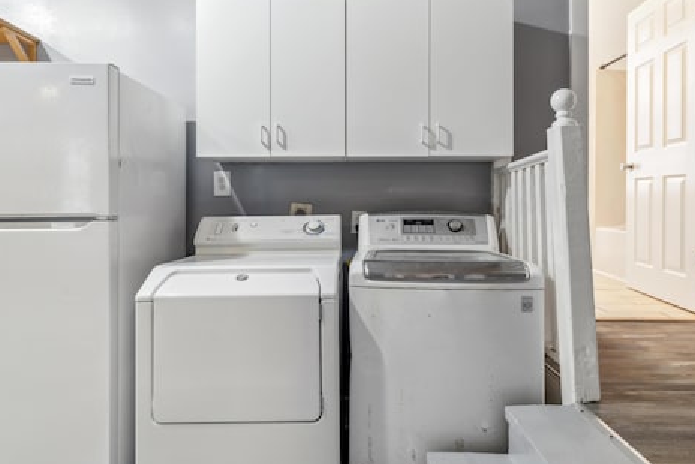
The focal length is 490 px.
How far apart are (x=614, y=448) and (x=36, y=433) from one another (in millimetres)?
1698

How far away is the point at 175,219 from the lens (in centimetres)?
223

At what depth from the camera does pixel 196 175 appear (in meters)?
2.41

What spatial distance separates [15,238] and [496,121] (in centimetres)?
181

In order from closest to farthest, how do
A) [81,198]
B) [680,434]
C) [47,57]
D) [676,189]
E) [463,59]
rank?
[680,434]
[81,198]
[463,59]
[47,57]
[676,189]

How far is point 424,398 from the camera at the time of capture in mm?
1603

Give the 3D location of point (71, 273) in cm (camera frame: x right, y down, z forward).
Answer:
(-88, 13, 160)

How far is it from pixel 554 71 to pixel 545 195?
102 centimetres

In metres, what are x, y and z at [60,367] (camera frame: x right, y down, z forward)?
(-0.91, 0.43, 1.61)

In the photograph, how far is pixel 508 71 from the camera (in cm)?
201

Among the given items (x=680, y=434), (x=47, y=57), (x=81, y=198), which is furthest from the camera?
(x=47, y=57)

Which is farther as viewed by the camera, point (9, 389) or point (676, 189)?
point (676, 189)

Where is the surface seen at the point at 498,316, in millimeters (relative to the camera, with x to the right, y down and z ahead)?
(484, 269, 1577)

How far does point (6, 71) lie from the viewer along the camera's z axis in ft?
5.18

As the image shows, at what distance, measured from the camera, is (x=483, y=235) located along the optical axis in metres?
2.11

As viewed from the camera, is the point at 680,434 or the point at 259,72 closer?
the point at 680,434

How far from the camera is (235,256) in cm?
208

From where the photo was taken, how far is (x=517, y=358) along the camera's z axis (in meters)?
1.58

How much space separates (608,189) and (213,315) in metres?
4.29

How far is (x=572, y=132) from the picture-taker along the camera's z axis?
143 cm

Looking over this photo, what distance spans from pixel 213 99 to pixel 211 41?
0.24 metres

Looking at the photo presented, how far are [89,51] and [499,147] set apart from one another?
2.01 meters

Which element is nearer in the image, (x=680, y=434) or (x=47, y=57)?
(x=680, y=434)
